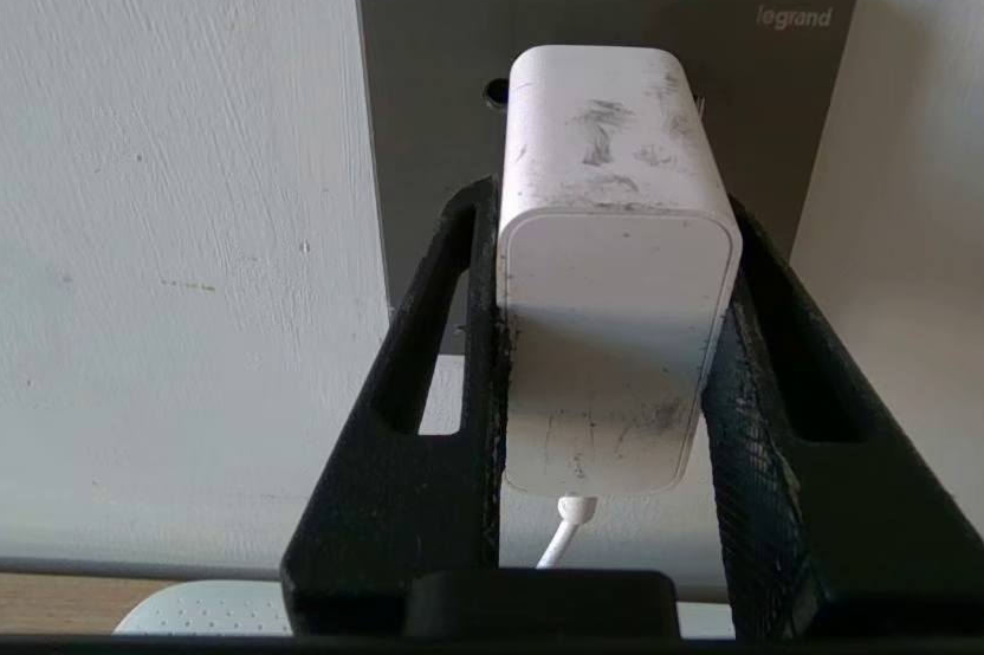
1. So to get the dark grey wall socket to the white adapter, are we moving it closer to the camera or farther from the camera?
closer
2. with the white adapter as reference, is the dark grey wall socket up or down in the image
up
3. Does the white adapter measure more than 50 mm in width? Answer yes or no.
No.
